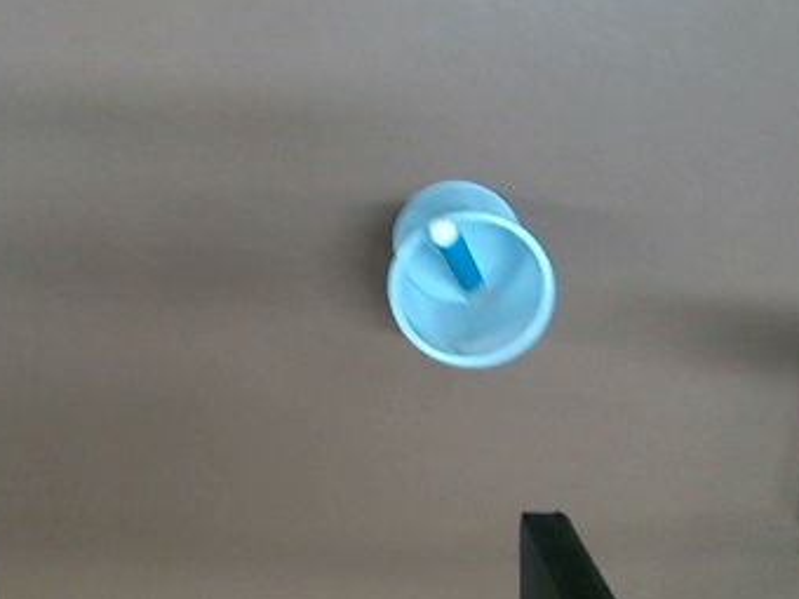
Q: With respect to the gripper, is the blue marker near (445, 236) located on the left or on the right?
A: right
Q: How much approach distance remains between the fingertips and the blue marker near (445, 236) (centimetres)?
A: 31.9 centimetres
